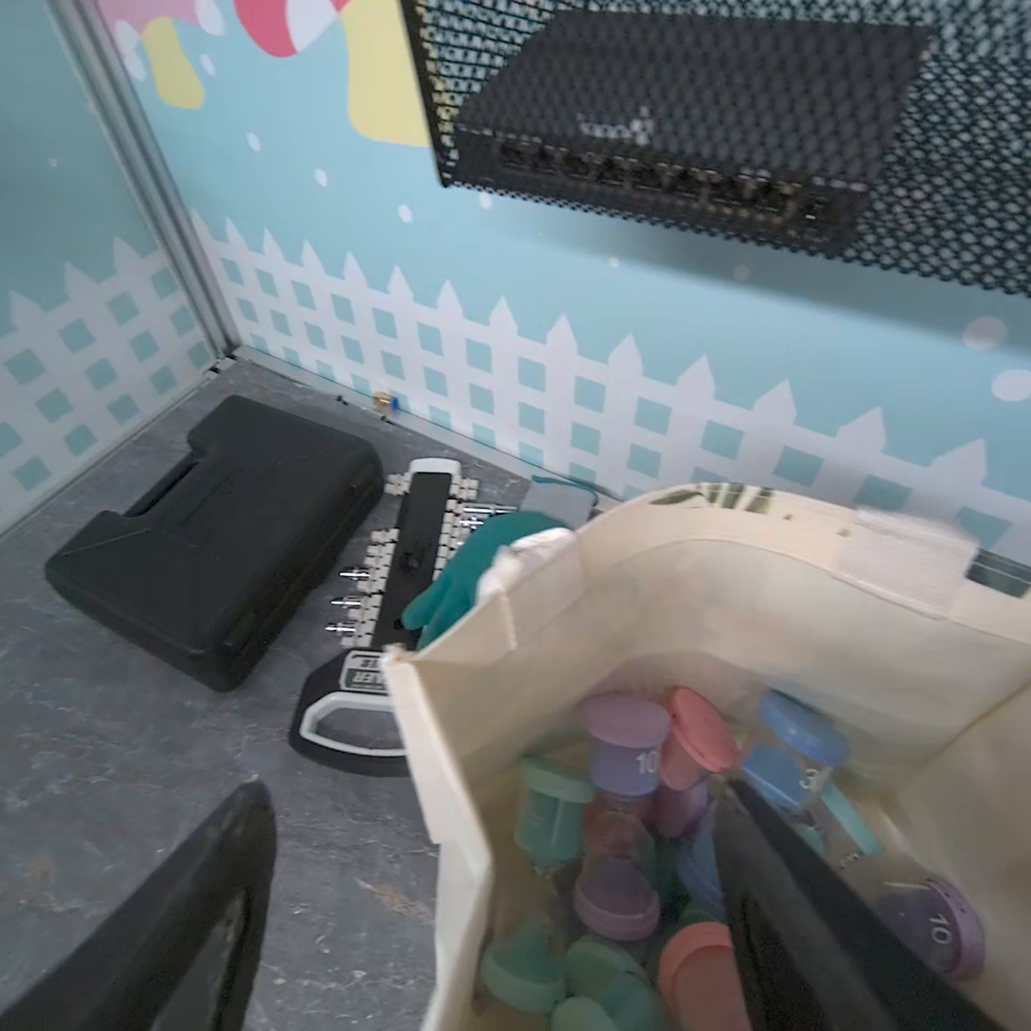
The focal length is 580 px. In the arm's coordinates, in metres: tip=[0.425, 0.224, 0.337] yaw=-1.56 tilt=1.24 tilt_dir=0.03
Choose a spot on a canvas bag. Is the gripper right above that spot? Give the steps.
Canvas bag: pixel (994, 699)
Going straight down, the gripper lands at: (527, 1028)
Gap right in the picture ≈ 0.201 m
Gap up in the picture ≈ 0.086 m
Picture right, in the arm's axes = (cos(yaw), sin(yaw)) = (cos(-1.56), sin(-1.56)) = (0.011, -1.000)
Picture up, in the arm's axes = (-sin(yaw), cos(yaw)) = (1.000, 0.011)
Move = gap right × picture right + gap up × picture up = 0.201 × (0.011, -1.000) + 0.086 × (1.000, 0.011) = (0.088, -0.200) m
New position = tip + move = (0.425, 0.224) + (0.088, -0.200) = (0.513, 0.024) m
Length of the move = √(0.088² + (-0.200)²) = 0.219 m
Lined up (within 0.02 m)? 0.219 ≥ 0.02, so no
